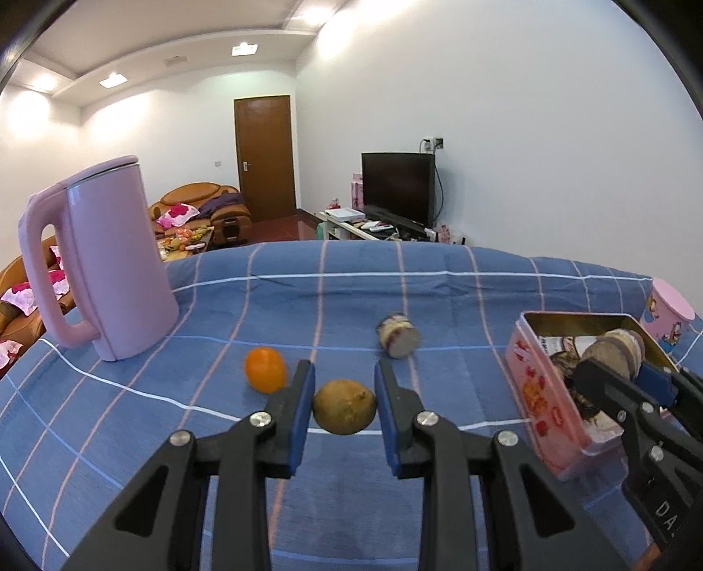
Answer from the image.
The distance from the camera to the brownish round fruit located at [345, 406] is 10.1 centimeters.
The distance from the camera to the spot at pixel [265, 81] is 301.7 centimeters.
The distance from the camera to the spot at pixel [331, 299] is 29.1 centimeters.
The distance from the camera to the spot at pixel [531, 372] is 17.3 centimeters.
